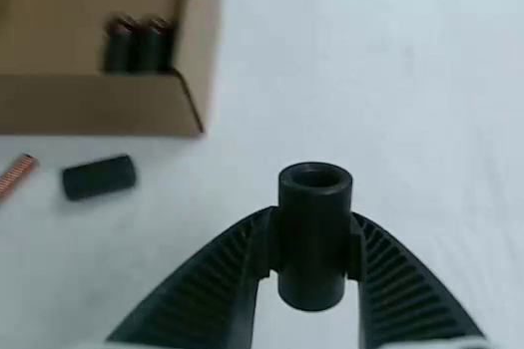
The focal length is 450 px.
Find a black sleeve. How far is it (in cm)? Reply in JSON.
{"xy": [313, 215], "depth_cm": 12.1}
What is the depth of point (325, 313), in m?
0.209
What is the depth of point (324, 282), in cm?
13.0
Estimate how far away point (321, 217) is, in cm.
12.1
